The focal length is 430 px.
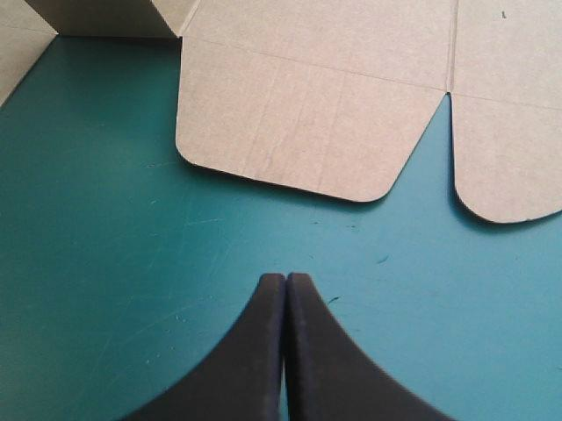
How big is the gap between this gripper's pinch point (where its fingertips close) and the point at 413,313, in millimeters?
101

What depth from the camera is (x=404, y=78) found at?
0.922 ft

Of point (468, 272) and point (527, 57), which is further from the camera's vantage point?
point (527, 57)

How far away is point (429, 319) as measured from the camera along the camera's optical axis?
0.650 ft

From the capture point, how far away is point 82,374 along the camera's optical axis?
0.191 metres

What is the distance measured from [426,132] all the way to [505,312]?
0.108 metres

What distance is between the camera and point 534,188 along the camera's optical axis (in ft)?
0.766

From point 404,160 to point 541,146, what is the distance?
7.8cm

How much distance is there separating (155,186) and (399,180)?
0.135 metres

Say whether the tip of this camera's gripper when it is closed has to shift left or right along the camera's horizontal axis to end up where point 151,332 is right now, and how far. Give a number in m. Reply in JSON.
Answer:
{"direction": "left", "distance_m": 0.060}

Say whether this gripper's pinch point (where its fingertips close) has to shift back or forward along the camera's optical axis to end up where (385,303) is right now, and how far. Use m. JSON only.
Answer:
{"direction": "forward", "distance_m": 0.080}

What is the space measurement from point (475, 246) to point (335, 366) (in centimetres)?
16.6

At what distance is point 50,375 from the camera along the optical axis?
0.627ft

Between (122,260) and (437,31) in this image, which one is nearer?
(122,260)

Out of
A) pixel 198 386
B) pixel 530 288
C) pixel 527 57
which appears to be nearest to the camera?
pixel 198 386

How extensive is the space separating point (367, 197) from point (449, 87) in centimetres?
10.1

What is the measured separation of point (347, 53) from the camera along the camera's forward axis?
0.967ft

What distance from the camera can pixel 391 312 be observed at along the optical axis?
200mm

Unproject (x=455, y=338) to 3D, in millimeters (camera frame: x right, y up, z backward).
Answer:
(77, -66, -194)

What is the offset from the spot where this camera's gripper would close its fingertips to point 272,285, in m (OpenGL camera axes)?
(-0.003, 0.008, 0.014)

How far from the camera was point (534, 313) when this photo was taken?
0.651 ft

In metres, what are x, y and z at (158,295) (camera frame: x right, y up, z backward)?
(-0.058, -0.050, -0.208)

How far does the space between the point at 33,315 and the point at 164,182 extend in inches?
3.51

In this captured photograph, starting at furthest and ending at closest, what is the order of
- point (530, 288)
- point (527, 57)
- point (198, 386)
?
point (527, 57), point (530, 288), point (198, 386)

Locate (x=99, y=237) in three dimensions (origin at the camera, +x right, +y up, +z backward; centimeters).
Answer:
(-9.3, -2.4, -22.6)

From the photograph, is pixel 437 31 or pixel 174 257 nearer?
pixel 174 257

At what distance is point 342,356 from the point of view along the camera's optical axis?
7.9cm
